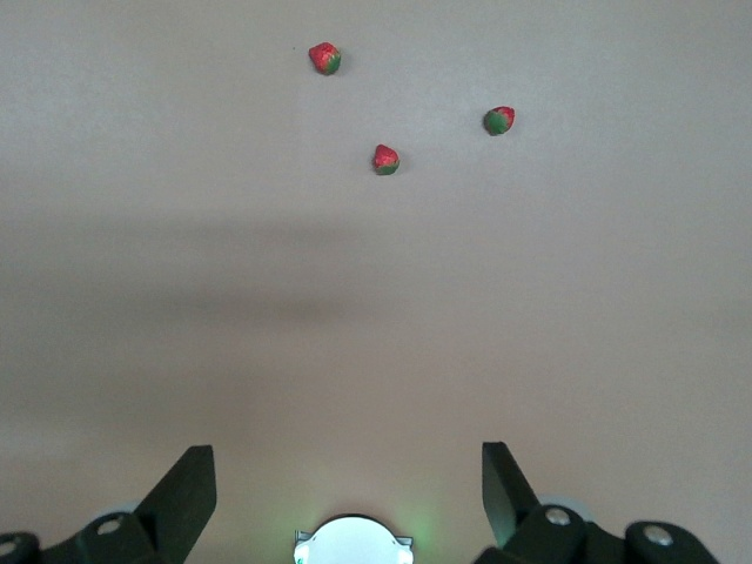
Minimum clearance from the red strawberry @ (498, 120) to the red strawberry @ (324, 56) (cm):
18.5
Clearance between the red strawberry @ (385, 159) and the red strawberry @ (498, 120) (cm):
11.3
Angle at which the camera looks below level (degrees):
75
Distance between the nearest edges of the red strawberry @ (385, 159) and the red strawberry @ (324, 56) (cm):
9.9
